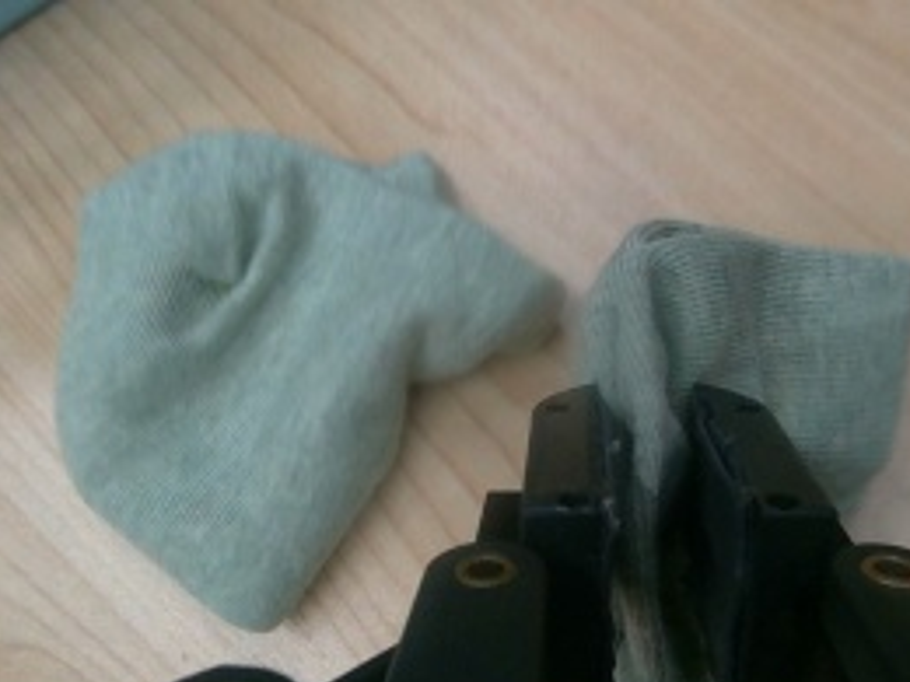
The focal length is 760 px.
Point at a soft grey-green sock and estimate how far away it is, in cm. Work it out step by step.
Location: (295, 288)
Opposite edges: (94, 507), (417, 158)
Apparent size = sqrt((417 - 94)^2 + (507 - 158)^2) = 476 px
True size ≈ 9.0 cm
Depth = focal length * true size / apparent size = 760 * 9.0 / 476 = 14.4 cm
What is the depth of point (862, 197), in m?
0.163
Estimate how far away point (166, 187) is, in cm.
13.0
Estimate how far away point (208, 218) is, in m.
0.130
